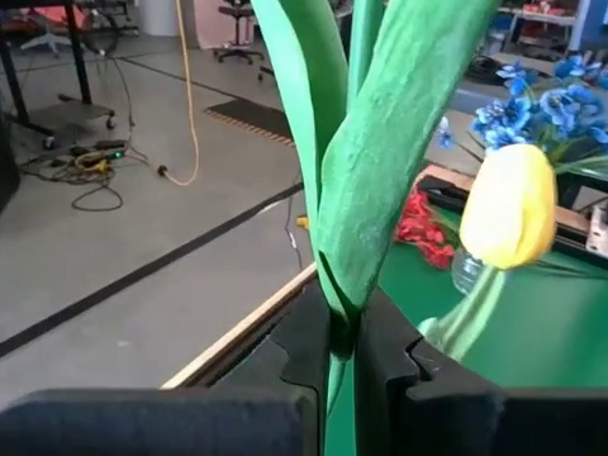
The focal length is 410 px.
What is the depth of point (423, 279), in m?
0.591
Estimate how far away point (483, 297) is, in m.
0.196
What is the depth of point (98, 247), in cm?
200.9
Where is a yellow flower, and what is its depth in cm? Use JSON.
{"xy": [509, 217], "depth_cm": 15.0}
